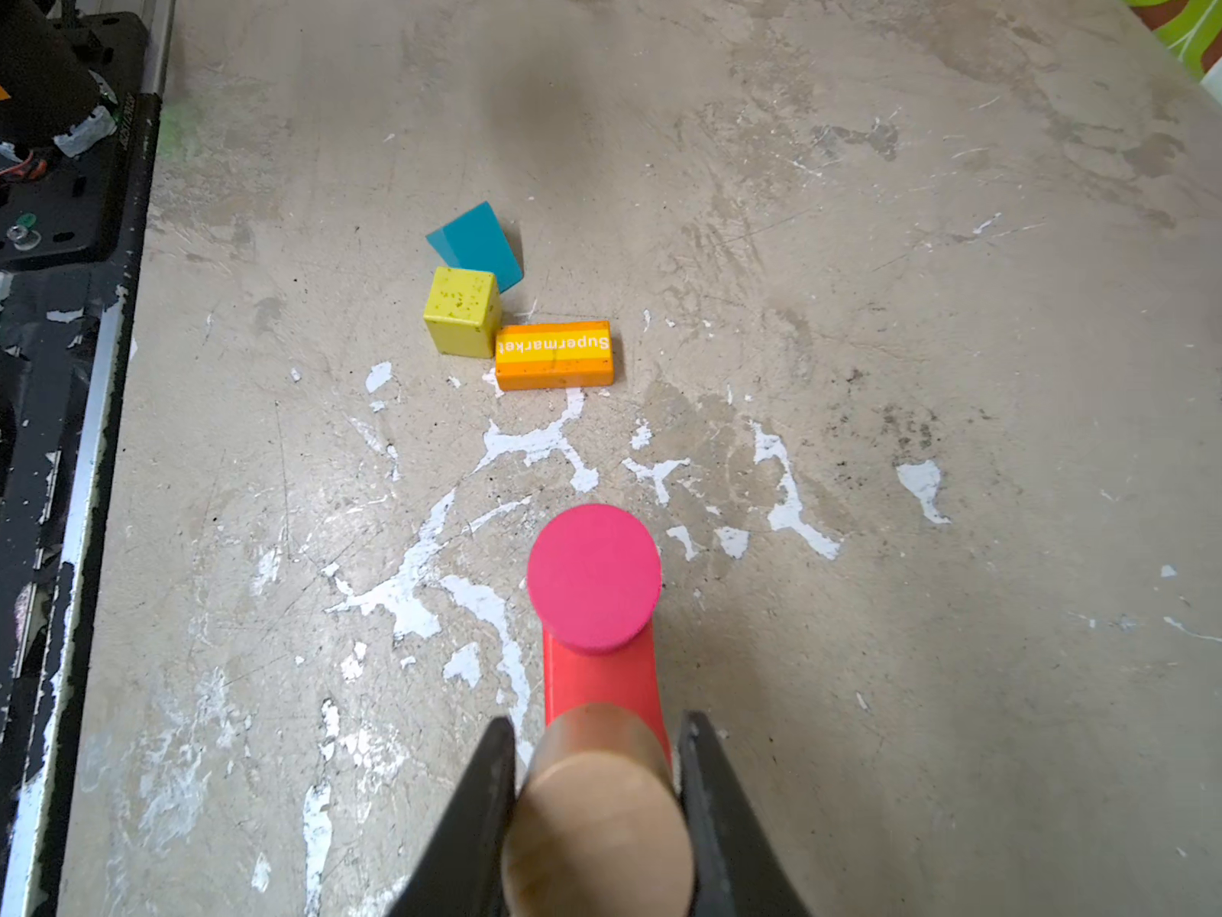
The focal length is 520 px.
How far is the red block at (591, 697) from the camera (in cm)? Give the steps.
Physical span ≈ 2.9 cm
Edge pixels: (544, 701), (658, 692)
Span in pixels = √((658 − 544)² + (701 − 692)²) = 114 px
Depth = focal length × physical span / span in pixels = 520 × 2.9 / 114 = 13.2 cm
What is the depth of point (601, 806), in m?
0.074
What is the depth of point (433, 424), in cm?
25.7
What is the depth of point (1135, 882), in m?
0.192
